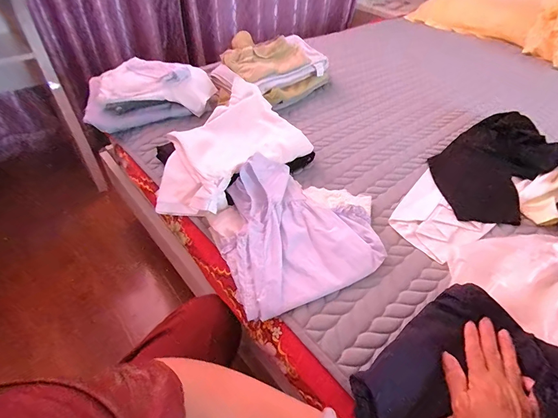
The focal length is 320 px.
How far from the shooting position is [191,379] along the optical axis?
345 millimetres

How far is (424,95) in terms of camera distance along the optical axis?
1.019 meters

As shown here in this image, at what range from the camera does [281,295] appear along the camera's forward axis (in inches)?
19.22

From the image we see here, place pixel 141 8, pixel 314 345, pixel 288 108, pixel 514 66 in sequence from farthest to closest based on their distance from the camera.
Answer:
pixel 141 8 > pixel 514 66 > pixel 288 108 > pixel 314 345

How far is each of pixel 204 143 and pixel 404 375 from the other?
0.589m

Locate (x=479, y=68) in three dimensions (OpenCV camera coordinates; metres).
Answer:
(0.750, -0.526, 1.192)

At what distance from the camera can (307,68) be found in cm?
95.9

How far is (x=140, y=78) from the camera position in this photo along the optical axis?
0.898m

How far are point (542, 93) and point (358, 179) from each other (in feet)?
2.757

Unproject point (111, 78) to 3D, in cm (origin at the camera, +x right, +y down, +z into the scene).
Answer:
(-46.4, -36.5, 88.6)

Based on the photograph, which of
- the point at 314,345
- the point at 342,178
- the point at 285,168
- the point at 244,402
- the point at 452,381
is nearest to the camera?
the point at 244,402

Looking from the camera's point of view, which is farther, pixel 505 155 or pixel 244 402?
pixel 505 155

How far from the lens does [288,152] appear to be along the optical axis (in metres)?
0.683

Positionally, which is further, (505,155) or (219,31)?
(219,31)

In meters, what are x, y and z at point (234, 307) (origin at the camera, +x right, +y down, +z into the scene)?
(-0.076, 0.168, 0.541)

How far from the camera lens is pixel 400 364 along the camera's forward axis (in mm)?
394

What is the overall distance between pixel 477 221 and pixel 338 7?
203.5cm

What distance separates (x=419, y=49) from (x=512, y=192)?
935 mm

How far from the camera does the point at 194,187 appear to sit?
620 mm

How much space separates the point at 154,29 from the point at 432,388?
173.2 cm

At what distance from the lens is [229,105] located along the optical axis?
80.4cm

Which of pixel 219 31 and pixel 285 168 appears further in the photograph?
pixel 219 31

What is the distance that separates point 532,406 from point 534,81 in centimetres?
118.5
